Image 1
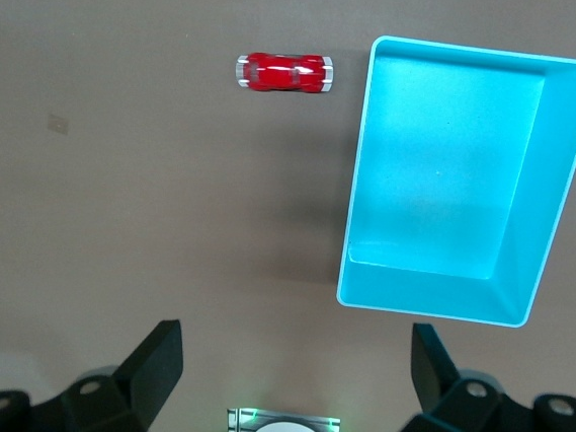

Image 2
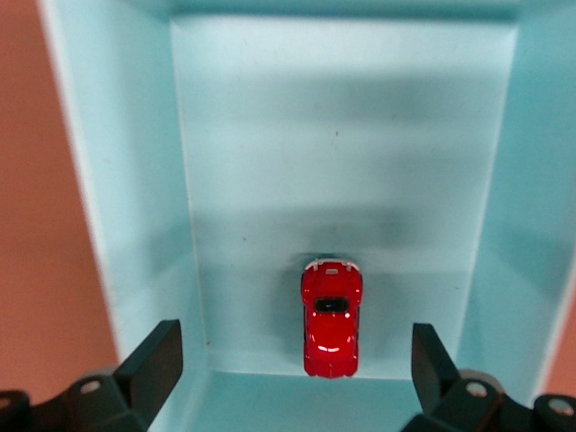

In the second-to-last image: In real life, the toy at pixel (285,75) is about 11.6 centimeters long.
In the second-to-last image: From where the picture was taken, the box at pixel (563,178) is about 44.1 centimeters away.
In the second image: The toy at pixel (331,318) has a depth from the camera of 27.7 centimeters.
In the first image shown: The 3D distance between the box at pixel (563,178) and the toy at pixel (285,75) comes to 34.0 centimeters.
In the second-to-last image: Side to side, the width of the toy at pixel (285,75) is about 4.0 centimeters.
